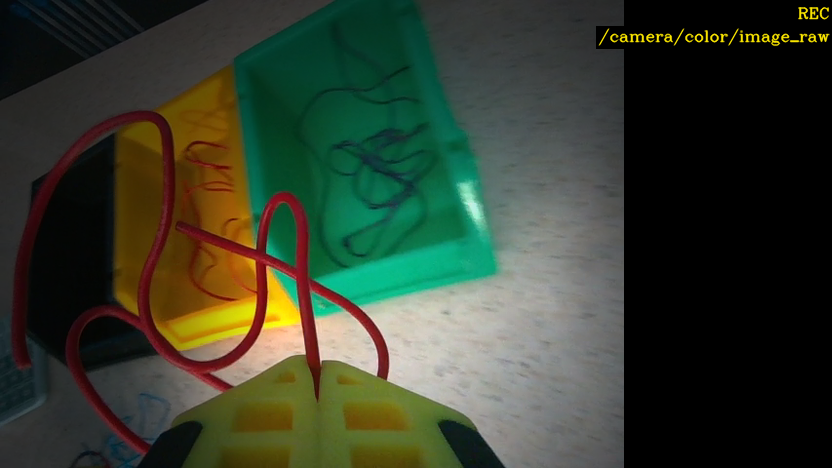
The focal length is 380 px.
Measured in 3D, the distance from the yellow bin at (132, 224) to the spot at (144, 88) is 237 millimeters.
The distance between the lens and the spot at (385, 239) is 263 millimeters.
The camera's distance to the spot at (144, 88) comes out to 444 millimeters.
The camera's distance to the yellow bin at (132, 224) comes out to 286 millimeters.
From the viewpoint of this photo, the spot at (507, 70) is 254 millimeters away.
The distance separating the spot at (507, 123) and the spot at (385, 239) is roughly 109 millimeters.
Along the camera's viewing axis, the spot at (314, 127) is 305 millimeters out.
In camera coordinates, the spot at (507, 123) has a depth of 247 millimeters.
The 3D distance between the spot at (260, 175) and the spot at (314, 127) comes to 96 millimeters.
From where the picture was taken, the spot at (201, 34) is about 417 millimeters away.
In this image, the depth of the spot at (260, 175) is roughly 230 millimeters.
